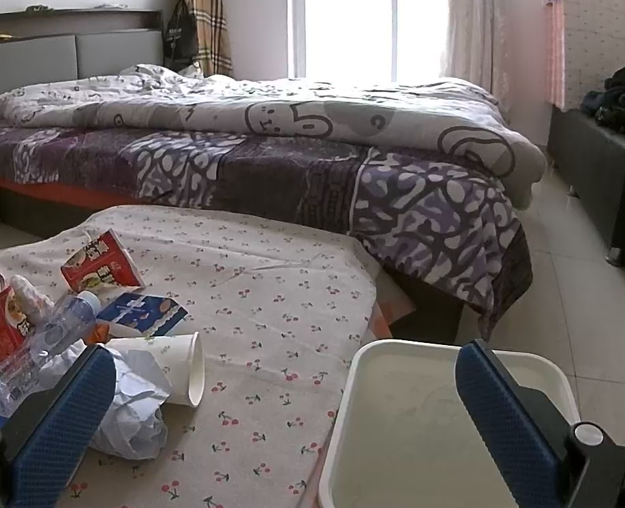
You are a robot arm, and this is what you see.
**Checking: how far is the surface at x=504, y=388 from my camera right now?**
0.088 metres

**distance camera the surface at x=215, y=316**
0.461 metres

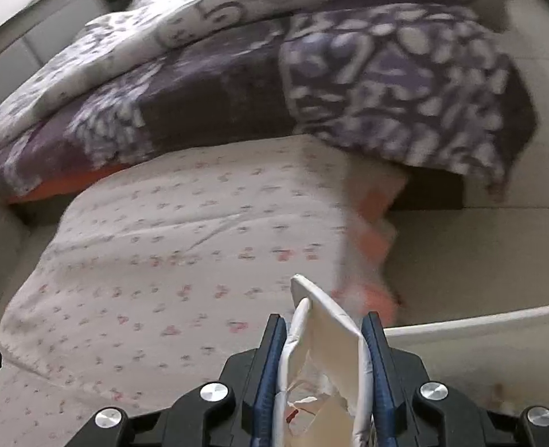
**Checking: how far is the surface at x=472, y=338 from my camera right now?**
0.213 metres

**distance camera the surface at x=428, y=269**
0.527 metres

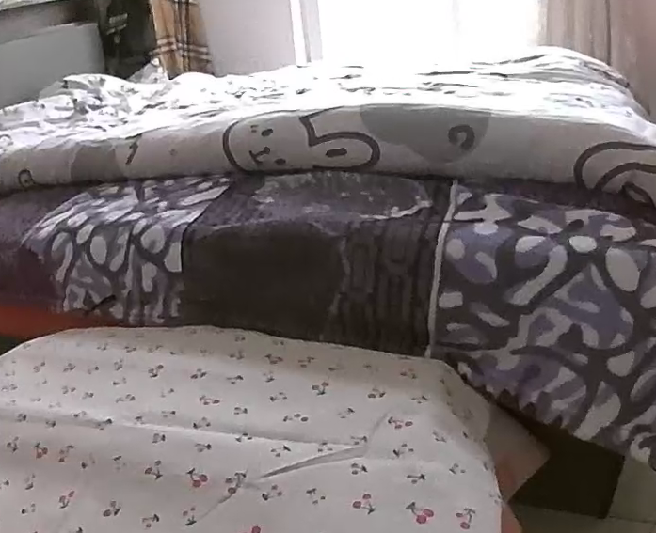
**Checking: how far is the surface at x=520, y=119 from my camera right now?**
0.590 metres

**distance camera the surface at x=552, y=145**
0.567 metres

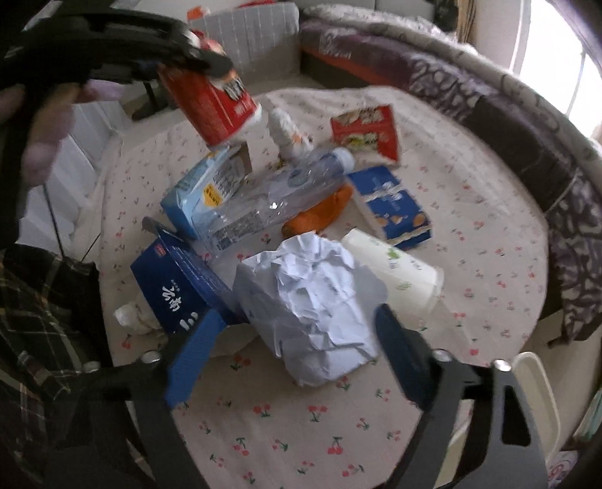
**Checking: how far is the surface at x=249, y=278 from my camera right now?**
0.128 metres

**distance camera the surface at x=183, y=323**
0.138 metres

